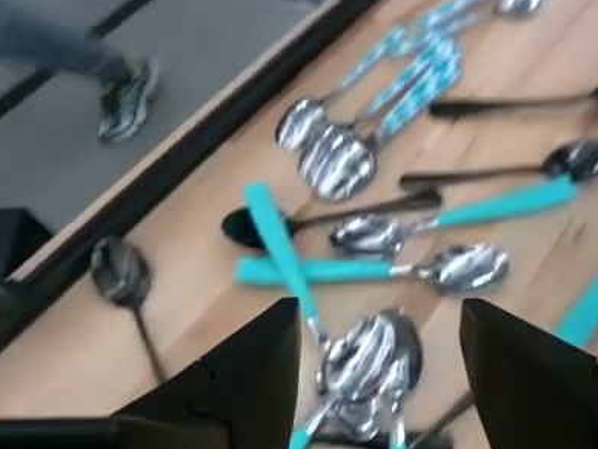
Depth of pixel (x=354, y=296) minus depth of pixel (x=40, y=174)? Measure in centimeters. -118.9 cm
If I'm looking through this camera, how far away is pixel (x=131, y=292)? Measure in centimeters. 36.2 cm
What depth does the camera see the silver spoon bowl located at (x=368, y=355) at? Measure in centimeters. 32.7 cm
